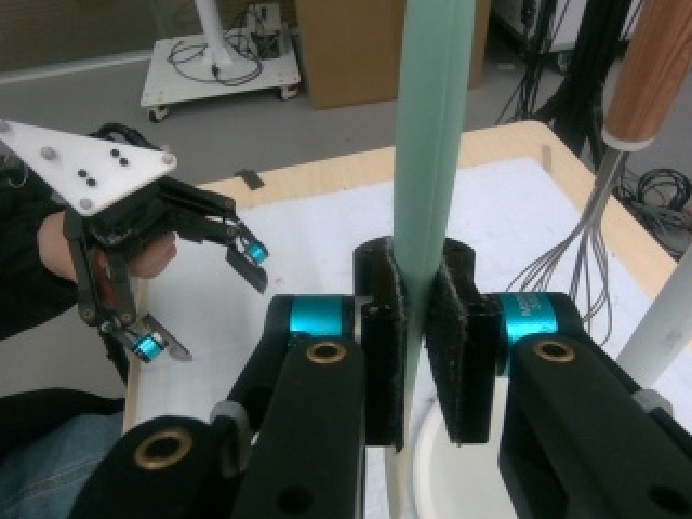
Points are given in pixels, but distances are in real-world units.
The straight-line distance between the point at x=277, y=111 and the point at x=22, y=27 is one hundred thirty-five centimetres.
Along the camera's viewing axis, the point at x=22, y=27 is two hundred twenty-four centimetres out.
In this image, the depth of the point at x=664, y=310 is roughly eighteen centimetres.
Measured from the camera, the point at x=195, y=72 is two hundred nine centimetres away.
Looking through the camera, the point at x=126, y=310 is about thirty-one centimetres away.
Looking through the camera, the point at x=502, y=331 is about eight centimetres away.
